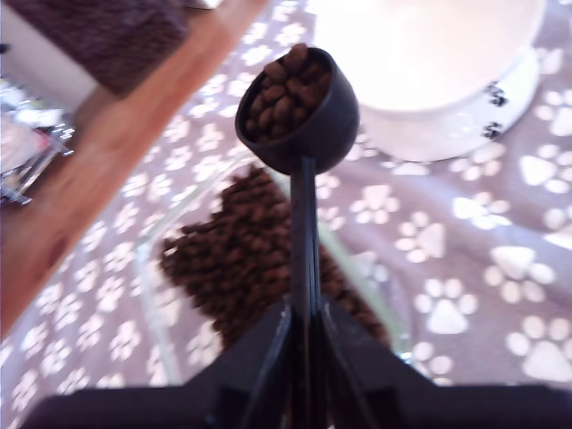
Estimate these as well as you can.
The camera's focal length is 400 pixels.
1. How far away from the viewer does the spot at pixel (69,63) sit?
[a] 0.301 m
[b] 0.593 m
[c] 1.168 m
[d] 2.299 m
[b] 0.593 m
2. How far away from the viewer does the spot at pixel (505,382) sit?
[a] 0.331 m
[b] 0.199 m
[c] 0.120 m
[b] 0.199 m
3. How far away from the viewer does the spot at pixel (143,91) sit?
[a] 0.544 m
[b] 0.916 m
[a] 0.544 m
4. How far away from the viewer does the spot at pixel (555,177) sit?
[a] 0.031 m
[b] 0.118 m
[c] 0.061 m
[d] 0.231 m
[d] 0.231 m
5. How far away from the viewer does the spot at pixel (342,275) sit?
[a] 0.233 m
[b] 0.139 m
[a] 0.233 m
